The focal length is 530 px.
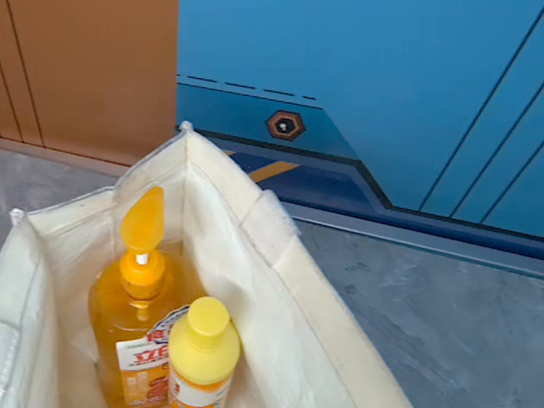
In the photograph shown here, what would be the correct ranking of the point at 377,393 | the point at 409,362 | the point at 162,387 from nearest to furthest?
the point at 377,393
the point at 162,387
the point at 409,362

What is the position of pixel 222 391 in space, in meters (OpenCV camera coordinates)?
(-0.040, 0.137, 0.405)

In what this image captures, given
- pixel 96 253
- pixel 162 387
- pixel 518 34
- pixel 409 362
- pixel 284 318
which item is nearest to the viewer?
pixel 284 318

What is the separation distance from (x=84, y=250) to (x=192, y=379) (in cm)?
12.3

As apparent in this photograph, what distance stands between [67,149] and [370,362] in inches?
23.08

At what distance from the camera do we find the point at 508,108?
0.62 metres

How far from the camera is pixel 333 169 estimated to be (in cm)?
71.2

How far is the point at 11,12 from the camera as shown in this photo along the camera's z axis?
590mm

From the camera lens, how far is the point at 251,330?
1.244ft

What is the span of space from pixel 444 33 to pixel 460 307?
0.29 meters

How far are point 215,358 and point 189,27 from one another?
1.177 feet

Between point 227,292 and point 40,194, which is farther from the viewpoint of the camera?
point 40,194

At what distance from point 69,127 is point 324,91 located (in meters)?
0.35

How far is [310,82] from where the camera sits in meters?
0.62

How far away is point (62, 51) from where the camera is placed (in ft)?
2.05

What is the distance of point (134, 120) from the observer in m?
0.69

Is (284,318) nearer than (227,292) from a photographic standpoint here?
Yes

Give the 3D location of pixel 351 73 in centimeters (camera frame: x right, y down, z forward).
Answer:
(7.5, -12.6, 60.8)

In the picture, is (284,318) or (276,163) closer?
(284,318)

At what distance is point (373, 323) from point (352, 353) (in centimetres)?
34.2

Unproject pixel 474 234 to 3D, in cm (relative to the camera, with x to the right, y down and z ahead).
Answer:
(24.4, 4.1, 75.6)

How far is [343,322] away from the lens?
326mm

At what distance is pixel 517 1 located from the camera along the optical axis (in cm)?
54.0
